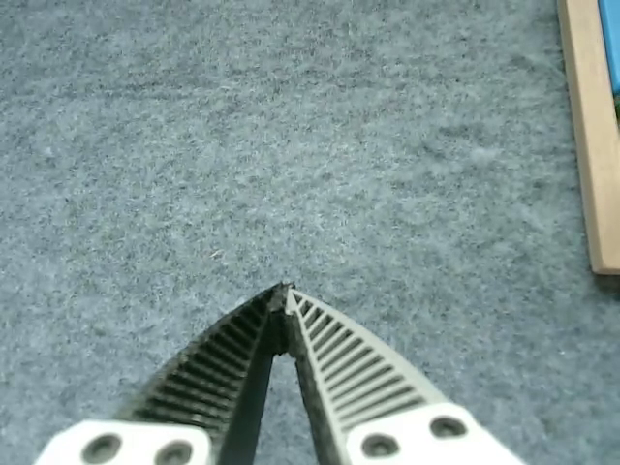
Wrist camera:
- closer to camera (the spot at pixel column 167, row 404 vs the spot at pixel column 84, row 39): The spot at pixel column 167, row 404.
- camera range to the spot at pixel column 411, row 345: 0.14 metres.
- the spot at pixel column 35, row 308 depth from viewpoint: 0.18 metres.
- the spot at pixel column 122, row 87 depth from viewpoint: 0.20 metres.
